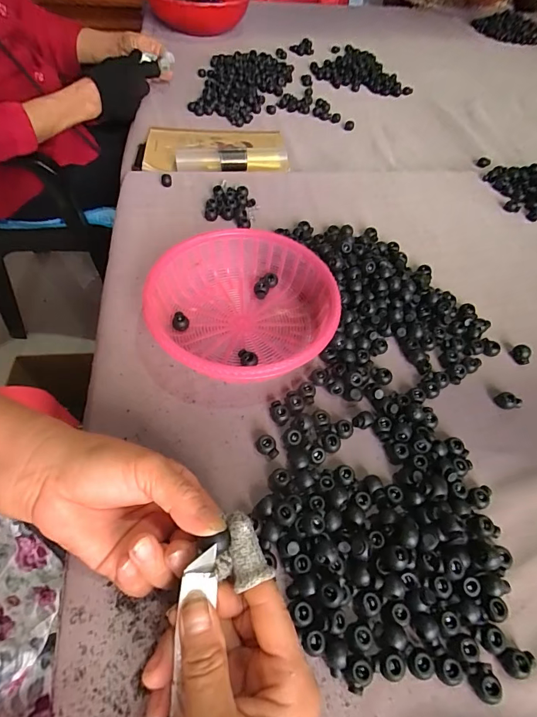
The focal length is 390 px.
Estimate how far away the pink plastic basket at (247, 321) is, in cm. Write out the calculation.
Endpoints: (141, 306), (341, 306)
Actual span ≈ 18.7 cm
Span in the image = 341 − 141 = 200 px
Depth = focal length × actual span ÷ span in the image = 390 × 18.7 ÷ 200 = 36.5 cm
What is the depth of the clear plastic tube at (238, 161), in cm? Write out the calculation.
Endpoints: (175, 159), (288, 159)
Actual span ≈ 15.4 cm
Span in the image = 288 − 175 = 113 px
Depth = focal length × actual span ÷ span in the image = 390 × 15.4 ÷ 113 = 53.2 cm
